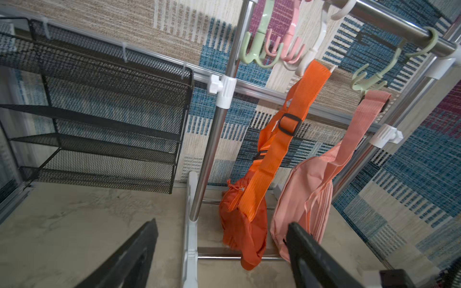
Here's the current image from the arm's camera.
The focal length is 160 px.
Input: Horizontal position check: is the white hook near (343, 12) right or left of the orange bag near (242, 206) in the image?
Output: right
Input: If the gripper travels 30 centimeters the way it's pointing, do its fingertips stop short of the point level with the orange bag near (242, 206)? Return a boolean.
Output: false
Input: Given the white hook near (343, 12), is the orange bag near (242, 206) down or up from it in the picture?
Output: down
